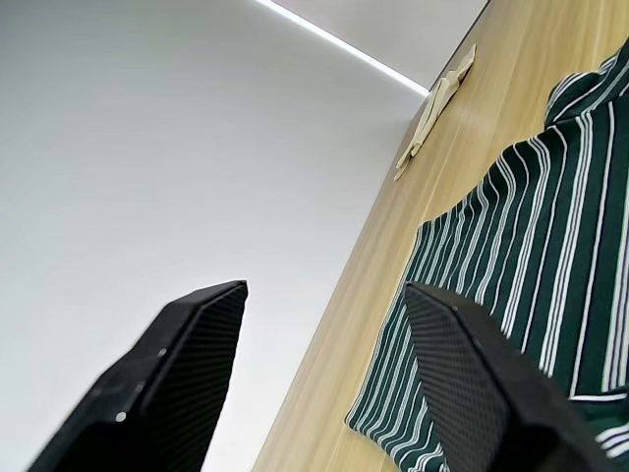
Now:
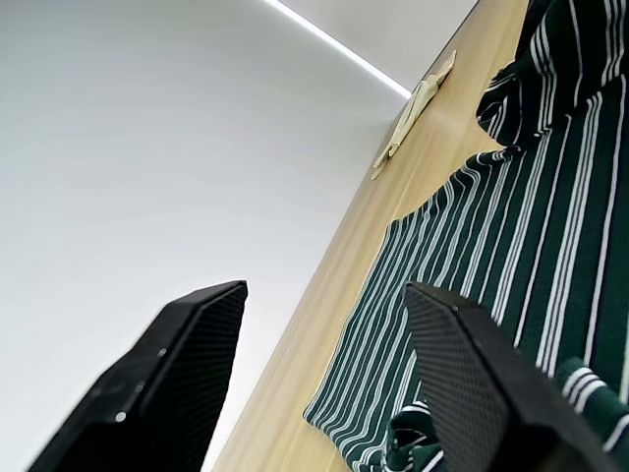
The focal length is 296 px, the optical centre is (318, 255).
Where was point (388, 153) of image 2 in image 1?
[410, 153]
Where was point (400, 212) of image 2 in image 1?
[431, 213]
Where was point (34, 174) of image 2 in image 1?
[72, 194]
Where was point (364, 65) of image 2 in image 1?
[378, 66]
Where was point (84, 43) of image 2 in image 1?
[110, 67]
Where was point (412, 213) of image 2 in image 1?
[445, 214]
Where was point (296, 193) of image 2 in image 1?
[318, 197]
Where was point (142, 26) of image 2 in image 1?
[163, 46]
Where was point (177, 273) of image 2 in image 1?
[208, 282]
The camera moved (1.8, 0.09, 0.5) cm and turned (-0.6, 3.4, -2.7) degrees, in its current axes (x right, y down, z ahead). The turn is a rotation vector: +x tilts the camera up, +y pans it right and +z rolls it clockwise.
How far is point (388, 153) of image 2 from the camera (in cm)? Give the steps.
In image 1: (410, 153)
Lens distortion: small
Corrected for the turn = (410, 153) rotated by (0.6, -3.4, 2.7) degrees = (396, 155)
Shift in x = 396 - 388 = 8 px, too small to triangulate
Estimated depth ≈ 70.3 cm
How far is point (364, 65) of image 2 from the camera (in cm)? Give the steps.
In image 1: (378, 66)
Lens distortion: small
Corrected for the turn = (378, 66) rotated by (0.6, -3.4, 2.7) degrees = (369, 66)
Shift in x = 369 - 364 = 5 px, too small to triangulate
Estimated depth ≈ 92.3 cm
